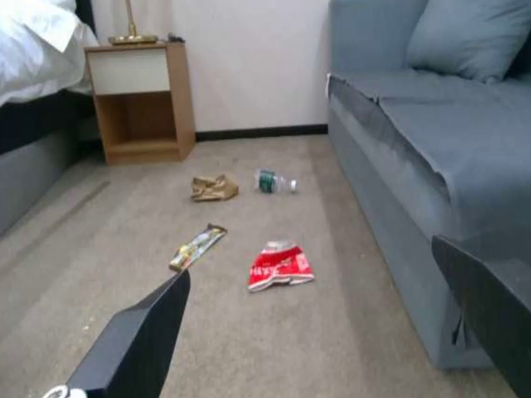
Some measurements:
In this photo, of the small bottle and the red-and-white packet, the more distant one is the small bottle.
In real life, the red-and-white packet is about 15 cm long.
The vector from the red-and-white packet at [281, 265] to the small bottle at [269, 182] has a length of 45 cm.
